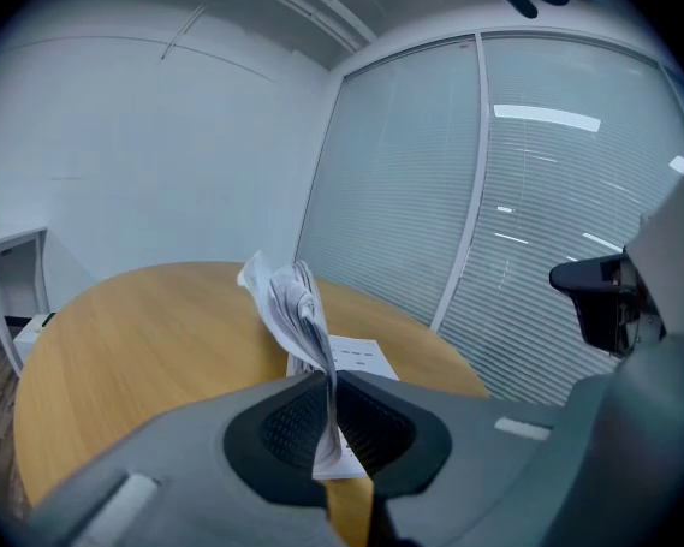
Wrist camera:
[request] What's the range from the camera to the point at 346,261, in cm? Leave out the unit.
[reply] 104.6
[request] Find the real distance, not the image one, between the point at 346,261 and the point at 408,150. (in cm) Leave out the unit.
[reply] 67.9
[request] what is distance of the point at 475,176 to the camera
(in cm) Leave out the unit.
[reply] 60.3
[request] Say how much deeper the point at 287,126 sits than the point at 439,227. (in cm) Leave out the unit.
[reply] 44.6
[request] How far is the point at 439,351 from the point at 439,227, in cm? Leave out the unit.
[reply] 50.9
[request] I need the depth offset of the point at 408,150 relative to the point at 439,351, please. (in cm) Leave out the unit.
[reply] 38.0
[request] What's the depth of the point at 302,233 in this frame, in cm? Leave out the unit.
[reply] 136.0
